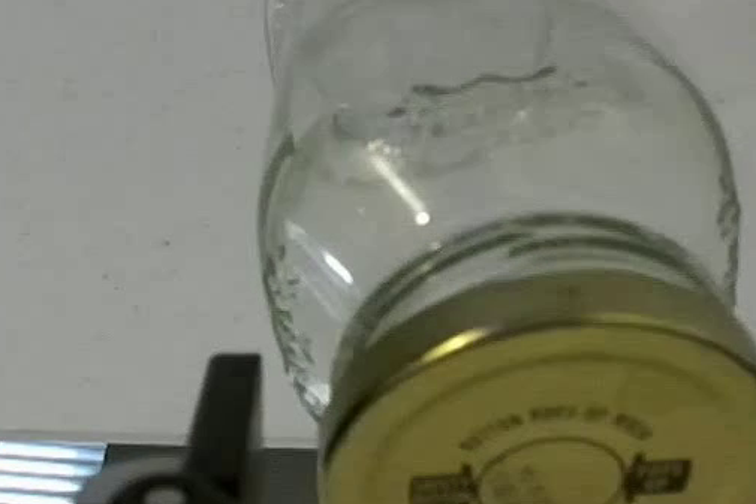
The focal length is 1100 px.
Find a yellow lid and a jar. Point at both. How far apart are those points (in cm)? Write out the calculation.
Yellow lid: at (554, 431), depth: about 14.8 cm
Jar: at (527, 376), depth: about 14.2 cm
Offset across the image: about 0.9 cm
Depth offset = 14.8 - 14.2 = 0.6 cm
Total distance = sqrt(offset across the image^2 + depth offset^2) = sqrt(0.9^2 + 0.6^2) = 1.1 cm
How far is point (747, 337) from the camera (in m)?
0.153
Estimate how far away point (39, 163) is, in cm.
31.7
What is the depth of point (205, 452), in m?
0.128
